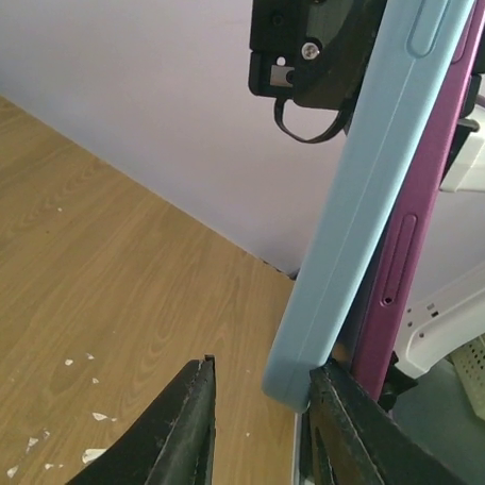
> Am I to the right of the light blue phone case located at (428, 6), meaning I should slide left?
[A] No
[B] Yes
[A] No
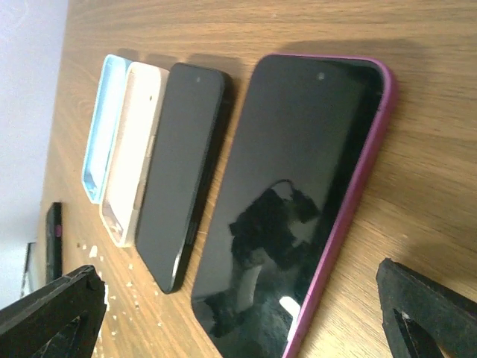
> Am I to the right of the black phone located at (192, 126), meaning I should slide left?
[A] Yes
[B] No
[A] Yes
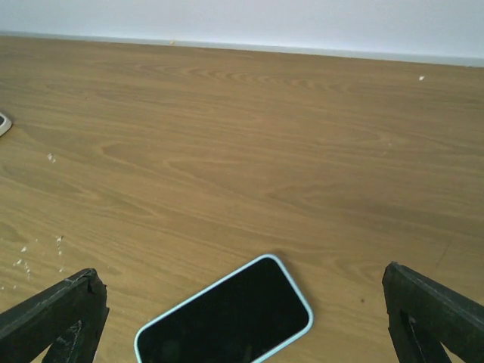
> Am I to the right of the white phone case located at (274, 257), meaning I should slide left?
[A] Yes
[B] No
[B] No
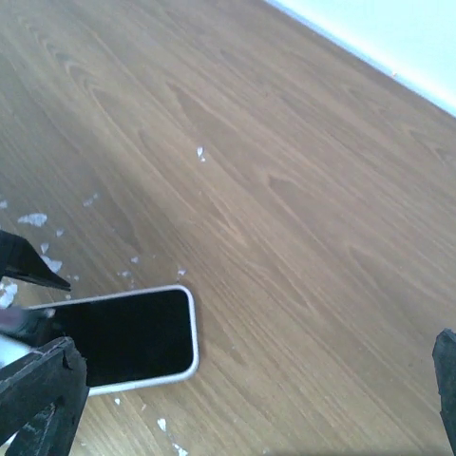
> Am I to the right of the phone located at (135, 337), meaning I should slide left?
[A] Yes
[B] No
[A] Yes
